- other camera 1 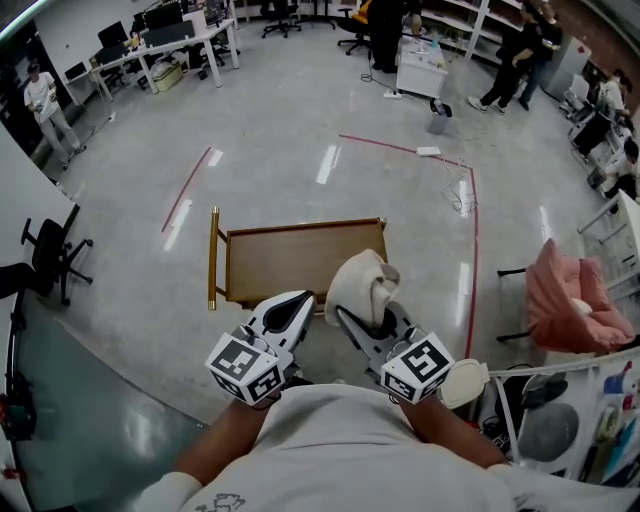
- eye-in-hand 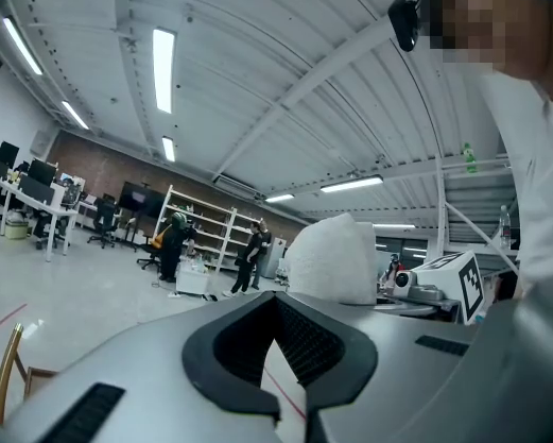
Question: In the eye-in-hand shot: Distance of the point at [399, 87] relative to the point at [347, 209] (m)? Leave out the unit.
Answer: 3.92

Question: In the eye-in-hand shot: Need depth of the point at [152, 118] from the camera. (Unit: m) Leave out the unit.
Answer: 2.27

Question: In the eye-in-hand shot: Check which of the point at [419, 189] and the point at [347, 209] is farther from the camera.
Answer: point at [347, 209]

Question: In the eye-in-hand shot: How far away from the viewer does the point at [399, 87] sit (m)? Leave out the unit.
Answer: 1.02

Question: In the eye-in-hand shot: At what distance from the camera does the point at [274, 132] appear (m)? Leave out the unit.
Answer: 2.27

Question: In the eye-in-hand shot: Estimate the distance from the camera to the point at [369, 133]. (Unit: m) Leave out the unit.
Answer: 1.75

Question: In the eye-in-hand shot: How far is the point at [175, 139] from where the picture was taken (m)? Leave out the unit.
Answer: 3.01

